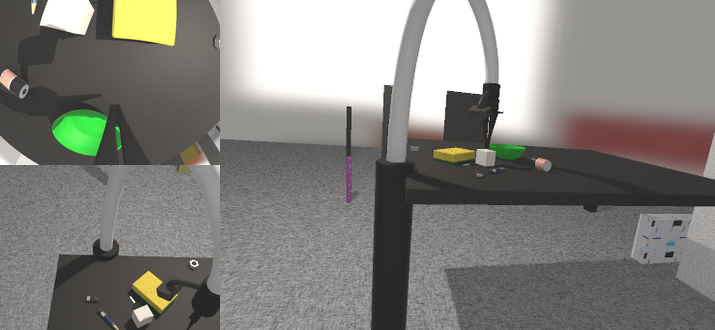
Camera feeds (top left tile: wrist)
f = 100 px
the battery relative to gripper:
6.7 in to the left, then 1.1 in up, then 0.4 in forward
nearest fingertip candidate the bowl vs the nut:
the bowl
